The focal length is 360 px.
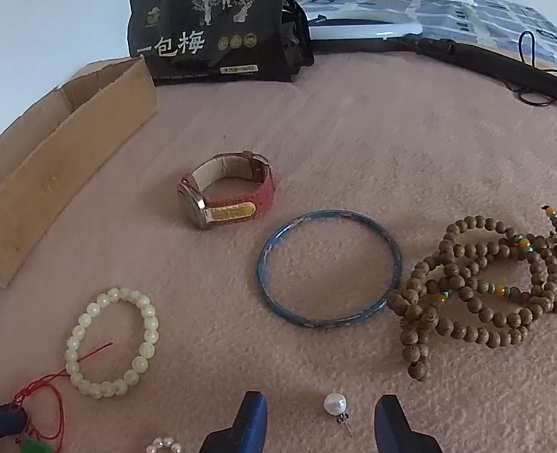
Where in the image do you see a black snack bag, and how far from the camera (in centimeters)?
[212,21], 36.8 centimeters

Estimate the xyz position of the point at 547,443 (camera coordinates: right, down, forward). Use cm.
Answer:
(10.7, 8.0, 9.4)

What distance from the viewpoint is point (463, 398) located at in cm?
11.8

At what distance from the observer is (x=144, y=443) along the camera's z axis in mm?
127

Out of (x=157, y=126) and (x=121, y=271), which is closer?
(x=121, y=271)

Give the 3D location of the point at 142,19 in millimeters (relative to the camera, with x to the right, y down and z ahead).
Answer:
(-184, -286, 403)

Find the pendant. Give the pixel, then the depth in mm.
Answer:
(37,451), 126 mm

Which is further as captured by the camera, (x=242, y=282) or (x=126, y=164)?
(x=126, y=164)

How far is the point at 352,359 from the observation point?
0.140 meters

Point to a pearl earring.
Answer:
(334, 405)

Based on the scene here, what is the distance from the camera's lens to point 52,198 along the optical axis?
255mm

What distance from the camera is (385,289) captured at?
16.1 cm

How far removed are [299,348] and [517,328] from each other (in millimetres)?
96

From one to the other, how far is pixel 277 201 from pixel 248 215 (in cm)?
2.2

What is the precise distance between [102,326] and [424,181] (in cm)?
20.7

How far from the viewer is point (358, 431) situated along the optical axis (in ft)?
0.388

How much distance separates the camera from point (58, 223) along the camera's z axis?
25.9cm

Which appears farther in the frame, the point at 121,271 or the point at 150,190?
the point at 150,190

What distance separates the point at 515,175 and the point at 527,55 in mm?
423

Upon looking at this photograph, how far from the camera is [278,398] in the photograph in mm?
134
